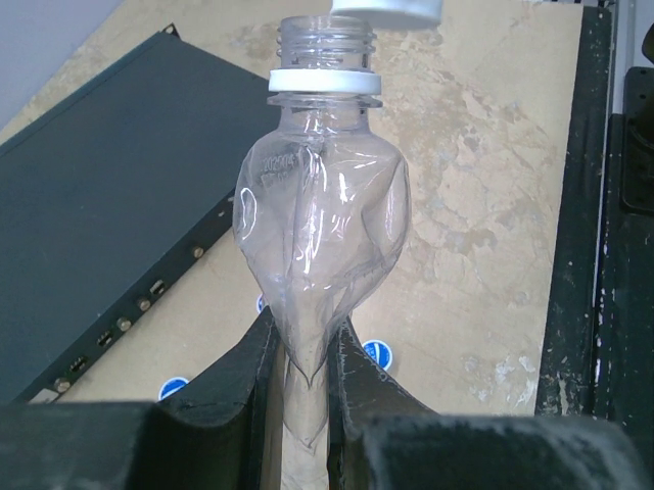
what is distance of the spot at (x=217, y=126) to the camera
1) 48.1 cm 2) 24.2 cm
1) 48.1 cm
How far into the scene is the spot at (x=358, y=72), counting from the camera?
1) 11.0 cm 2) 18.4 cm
1) 11.0 cm
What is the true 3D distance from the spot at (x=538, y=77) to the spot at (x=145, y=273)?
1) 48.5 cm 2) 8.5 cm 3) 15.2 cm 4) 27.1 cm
1) 48.5 cm
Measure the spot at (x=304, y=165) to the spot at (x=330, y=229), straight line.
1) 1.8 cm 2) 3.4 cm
1) 1.8 cm
